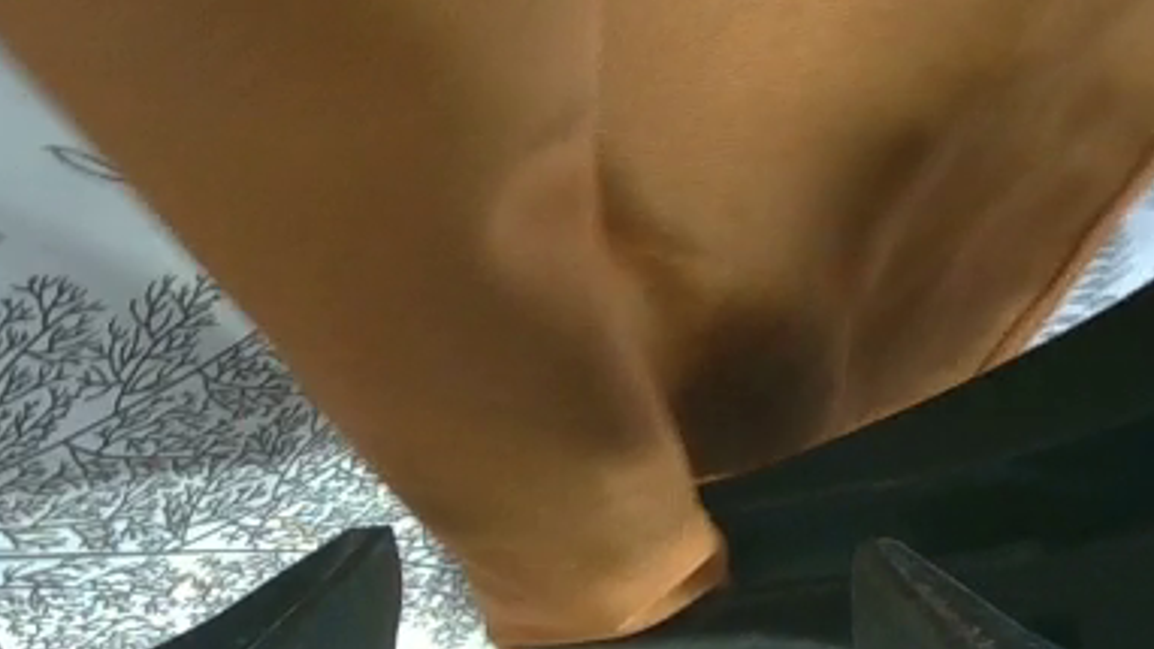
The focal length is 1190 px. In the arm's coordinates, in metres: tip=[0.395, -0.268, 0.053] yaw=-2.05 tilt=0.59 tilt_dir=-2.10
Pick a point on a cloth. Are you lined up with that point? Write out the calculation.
Cloth: pixel (753, 37)
Going straight down, the gripper lands at: (488, 389)
Error right in the image ≈ 0.040 m
Error up in the image ≈ 0.043 m
Image right, in the arm's axes = (cos(yaw), sin(yaw)) = (cos(-2.05), sin(-2.05)) = (-0.461, -0.887)
Image up, in the arm's axes = (-sin(yaw), cos(yaw)) = (0.887, -0.461)
Move = error right × image right + error up × image up = 0.040 × (-0.461, -0.887) + 0.043 × (0.887, -0.461) = (0.020, -0.055) m
New position = tip + move = (0.395, -0.268) + (0.020, -0.055) = (0.415, -0.323) m
Distance to move = √(0.020² + (-0.055)²) = 0.059 m
Lined up (within 0.02 m)? 0.059 ≥ 0.02, so no
